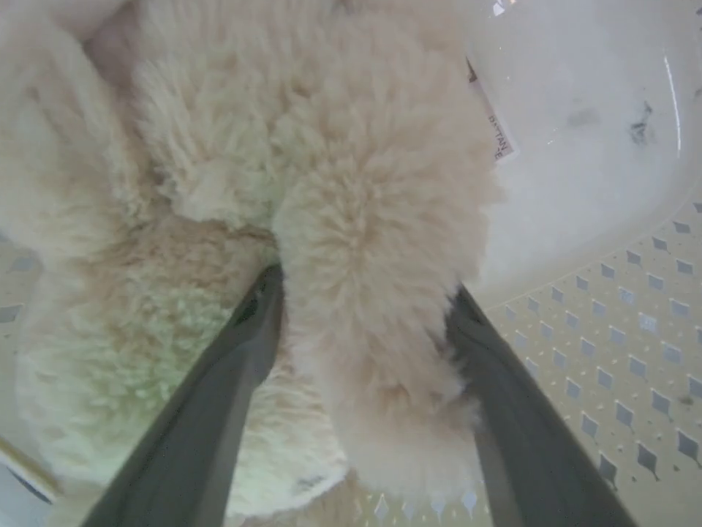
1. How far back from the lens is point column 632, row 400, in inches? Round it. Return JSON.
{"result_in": 5}
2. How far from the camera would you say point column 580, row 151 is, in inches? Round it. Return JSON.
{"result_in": 6}
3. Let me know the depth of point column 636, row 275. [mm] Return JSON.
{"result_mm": 159}
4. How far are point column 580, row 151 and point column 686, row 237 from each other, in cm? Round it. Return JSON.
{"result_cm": 6}
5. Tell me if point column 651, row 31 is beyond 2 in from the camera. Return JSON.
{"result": true}
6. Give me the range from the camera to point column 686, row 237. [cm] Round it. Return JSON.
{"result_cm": 15}
